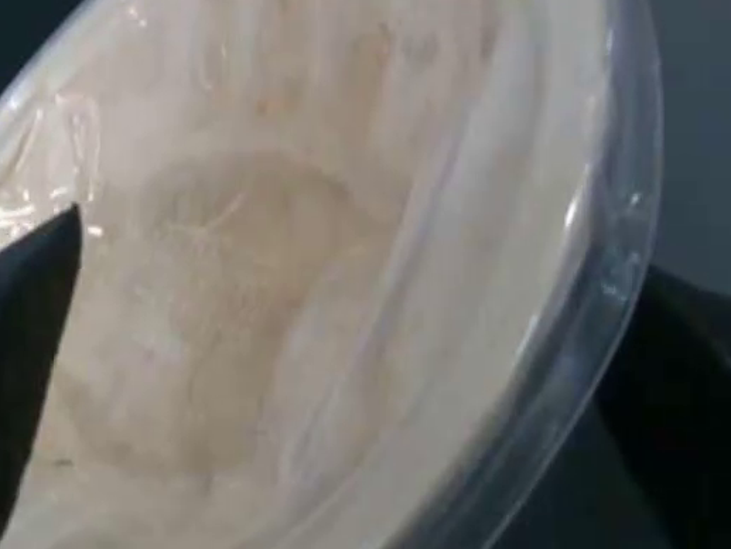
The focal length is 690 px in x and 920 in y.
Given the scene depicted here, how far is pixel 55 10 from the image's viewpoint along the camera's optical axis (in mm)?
401

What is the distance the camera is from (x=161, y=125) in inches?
7.50

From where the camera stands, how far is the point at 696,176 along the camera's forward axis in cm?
16.0

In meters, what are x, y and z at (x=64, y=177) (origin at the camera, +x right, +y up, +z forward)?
(-0.092, 0.022, 0.198)

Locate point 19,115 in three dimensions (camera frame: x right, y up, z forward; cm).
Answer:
(-10.9, 3.8, 20.2)

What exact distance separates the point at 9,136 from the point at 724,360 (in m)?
0.193

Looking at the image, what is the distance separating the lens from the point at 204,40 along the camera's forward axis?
181mm

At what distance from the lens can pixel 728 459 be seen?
3.81 inches

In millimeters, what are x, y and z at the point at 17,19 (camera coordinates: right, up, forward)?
(-213, 118, 389)

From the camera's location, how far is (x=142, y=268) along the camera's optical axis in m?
0.194

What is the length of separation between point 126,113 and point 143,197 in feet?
0.066

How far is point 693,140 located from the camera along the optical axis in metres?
0.164

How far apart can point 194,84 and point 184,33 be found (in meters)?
0.011

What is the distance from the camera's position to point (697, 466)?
10.3cm

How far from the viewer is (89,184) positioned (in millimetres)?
197
